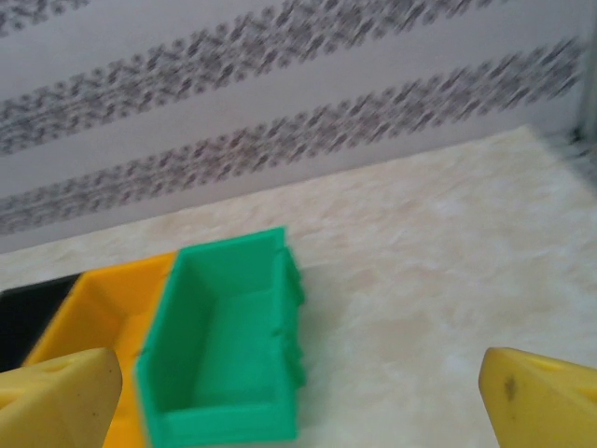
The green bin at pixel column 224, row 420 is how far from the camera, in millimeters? That's 270mm.
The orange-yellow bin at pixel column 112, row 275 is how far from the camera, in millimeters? That's 397mm.
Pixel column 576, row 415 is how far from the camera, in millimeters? That's 63mm.
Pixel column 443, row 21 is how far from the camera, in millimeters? That's 422mm.
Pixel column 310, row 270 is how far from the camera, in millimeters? That's 422mm.
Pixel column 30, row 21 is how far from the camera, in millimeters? That's 437mm.
